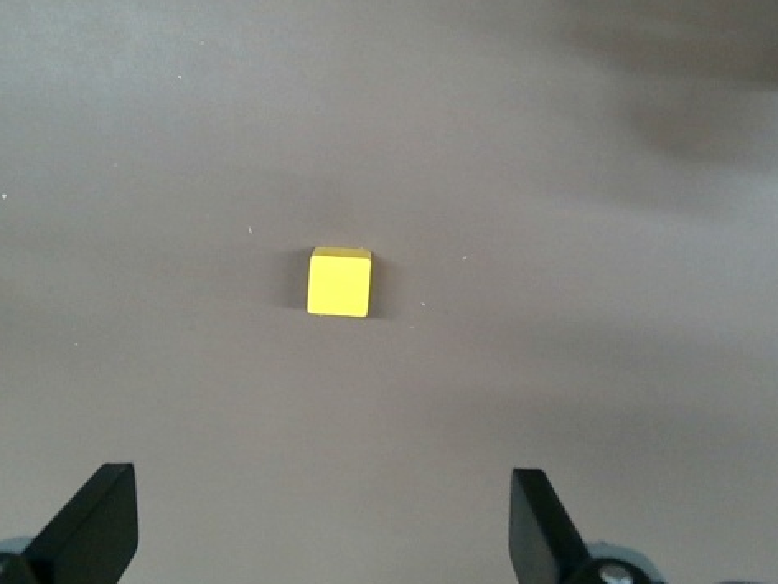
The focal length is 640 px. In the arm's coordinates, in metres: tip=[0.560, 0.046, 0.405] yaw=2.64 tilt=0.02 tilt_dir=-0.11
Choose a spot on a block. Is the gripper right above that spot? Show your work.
Block: pixel (338, 282)
Where the gripper would land: (364, 270)
Error right in the picture ≈ -0.021 m
Error up in the picture ≈ -0.010 m
Picture right, in the arm's axes = (cos(yaw), sin(yaw)) = (cos(2.64), sin(2.64)) = (-0.877, 0.481)
Picture up, in the arm's axes = (-sin(yaw), cos(yaw)) = (-0.481, -0.877)
Move = error right × picture right + error up × picture up = -0.021 × (-0.877, 0.481) + (-0.010) × (-0.481, -0.877) = (0.023, -0.001) m
Goal = tip + move = (0.560, 0.046) + (0.023, -0.001) = (0.583, 0.045) m
Length of the move = √(0.023² + (-0.001)²) = 0.023 m
Lined up (within 0.02 m)? 0.023 ≥ 0.02, so no
